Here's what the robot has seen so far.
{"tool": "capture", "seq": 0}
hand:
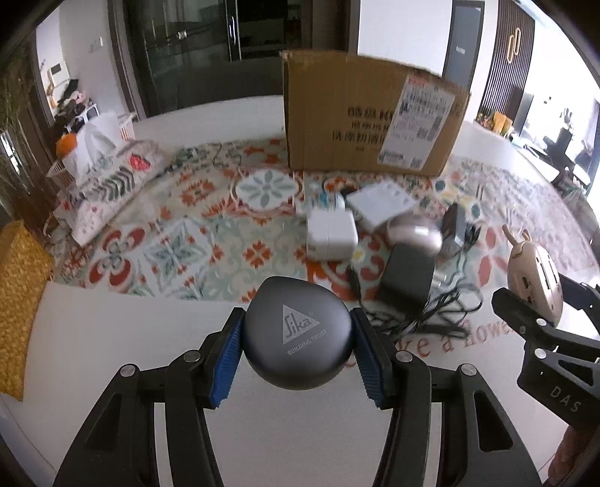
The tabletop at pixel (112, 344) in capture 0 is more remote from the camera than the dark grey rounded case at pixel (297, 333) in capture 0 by 6.5 cm.
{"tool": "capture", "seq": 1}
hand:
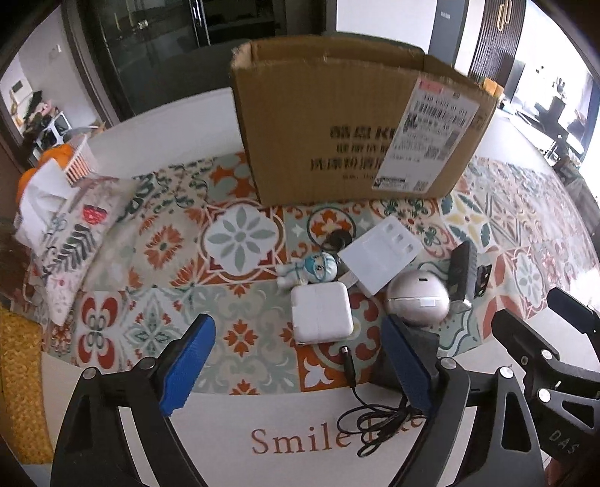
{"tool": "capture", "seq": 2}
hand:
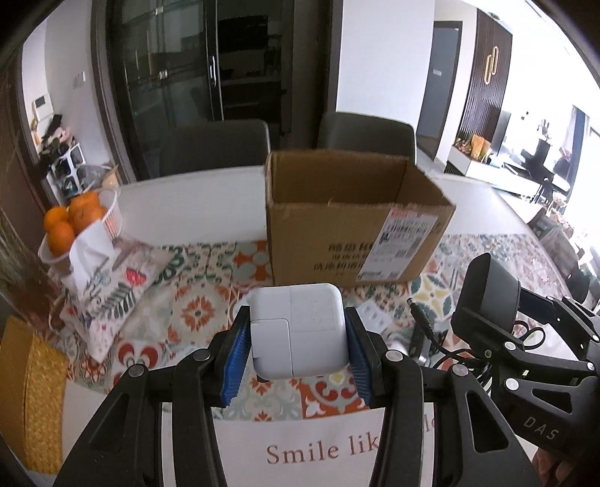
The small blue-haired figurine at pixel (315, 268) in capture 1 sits 18.7 cm from the camera.
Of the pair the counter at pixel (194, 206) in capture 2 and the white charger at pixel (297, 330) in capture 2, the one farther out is the counter.
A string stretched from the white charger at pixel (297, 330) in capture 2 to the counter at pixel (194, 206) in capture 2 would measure 47.4 cm.
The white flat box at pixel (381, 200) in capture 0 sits 23.8 cm from the camera.
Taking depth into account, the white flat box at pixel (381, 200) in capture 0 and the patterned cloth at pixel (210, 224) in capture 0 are 19.1 cm apart.
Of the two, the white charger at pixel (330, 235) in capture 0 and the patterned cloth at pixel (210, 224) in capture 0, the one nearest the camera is the white charger.
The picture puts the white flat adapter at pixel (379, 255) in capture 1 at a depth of 19.7 cm.
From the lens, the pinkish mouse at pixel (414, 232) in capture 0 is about 19.6 cm away.
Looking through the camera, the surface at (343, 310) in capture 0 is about 10.5 cm away.
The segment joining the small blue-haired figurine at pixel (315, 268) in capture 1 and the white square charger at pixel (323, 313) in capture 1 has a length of 3.9 cm.
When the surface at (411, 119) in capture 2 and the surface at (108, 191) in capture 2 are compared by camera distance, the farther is the surface at (411, 119) in capture 2.
